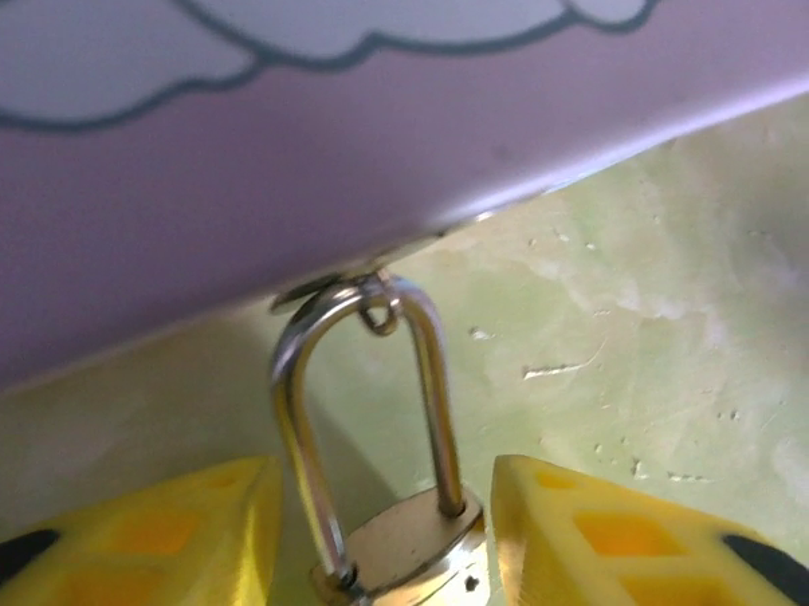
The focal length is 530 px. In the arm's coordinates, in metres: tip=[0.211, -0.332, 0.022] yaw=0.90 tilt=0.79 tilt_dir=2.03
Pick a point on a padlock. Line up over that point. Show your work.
Padlock: at (413, 553)
Where the gripper would land: (385, 448)
Error right in the image ≈ 0.000 m
Error up in the image ≈ -0.014 m
Image right, in the arm's axes = (cos(yaw), sin(yaw)) = (cos(0.90), sin(0.90)) = (0.622, 0.783)
Image up, in the arm's axes = (-sin(yaw), cos(yaw)) = (-0.783, 0.622)
Move = error right × image right + error up × image up = 0.000 × (0.622, 0.783) + (-0.014) × (-0.783, 0.622) = (0.011, -0.009) m
New position = tip + move = (0.211, -0.332) + (0.011, -0.009) = (0.222, -0.341) m
Distance to move = √(0.011² + (-0.009)²) = 0.014 m
Lined up already (within 0.02 m)? 0.014 < 0.02, so yes
